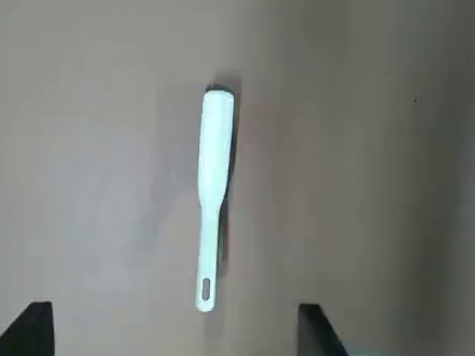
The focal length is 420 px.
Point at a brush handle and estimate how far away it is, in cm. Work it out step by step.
Position in the image: (206, 279)
Edges: (204, 311), (211, 211)
Span in pixels = √((211 - 204)² + (311 - 211)²) = 100 px
Real span ≈ 12.7 cm
Distance = focal length · real span / span in pixels = 420 · 12.7 / 100 = 53.3 cm
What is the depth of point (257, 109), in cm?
56.7
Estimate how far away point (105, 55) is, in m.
0.56
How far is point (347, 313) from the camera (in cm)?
61.0
